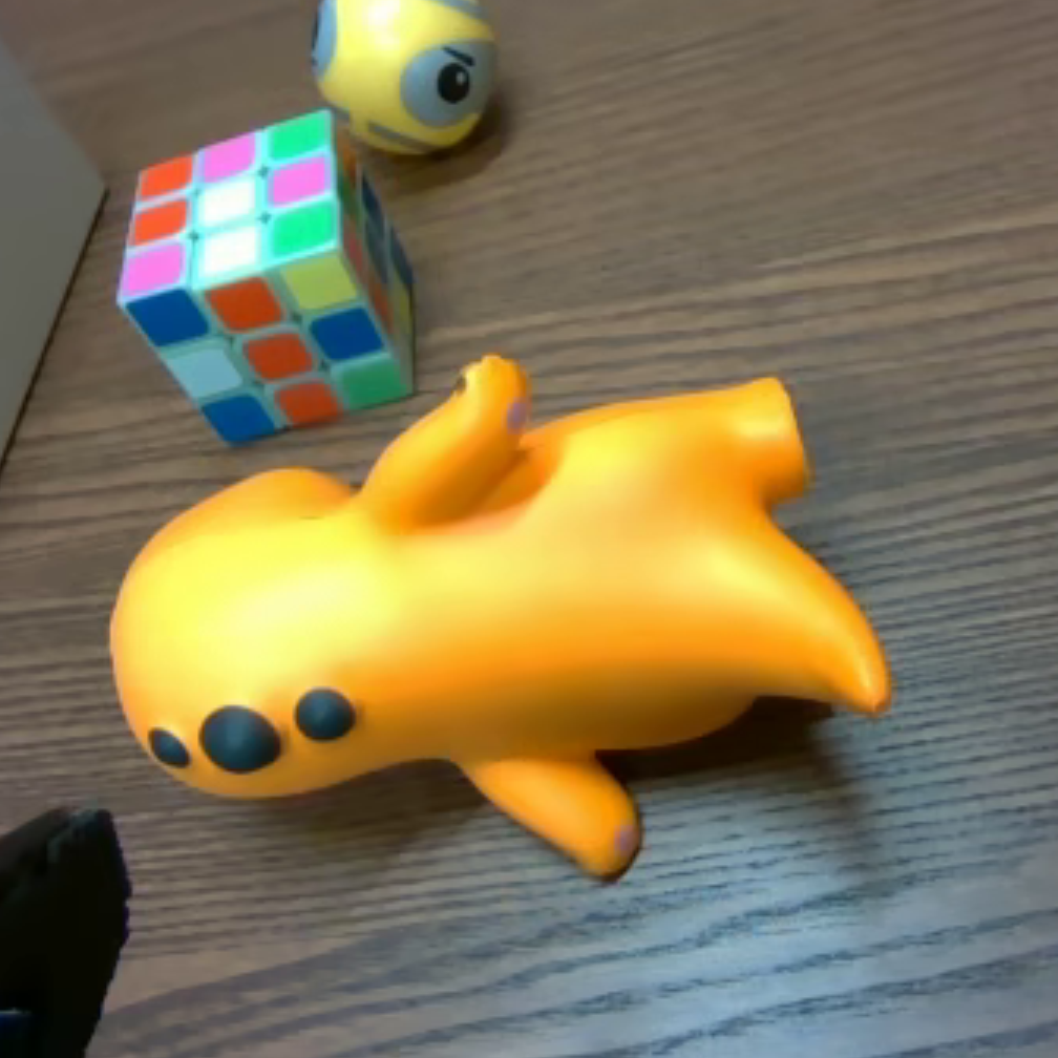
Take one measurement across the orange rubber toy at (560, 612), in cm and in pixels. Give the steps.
Physical span: about 12.1 cm
Edge pixels: (205, 792), (803, 490)
Apparent span = sqrt((803 - 205)^2 + (792 - 490)^2) = 670 px
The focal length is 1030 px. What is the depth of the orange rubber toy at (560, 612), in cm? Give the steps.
Distance from the camera = focal length * physical span / apparent span = 1030 * 12.1 / 670 = 18.6 cm
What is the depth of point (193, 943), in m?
0.208
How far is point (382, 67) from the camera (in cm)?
30.3
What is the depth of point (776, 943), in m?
0.183
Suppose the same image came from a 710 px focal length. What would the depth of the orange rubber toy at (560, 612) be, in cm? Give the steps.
Distance from the camera = focal length * physical span / apparent span = 710 * 12.1 / 670 = 12.8 cm
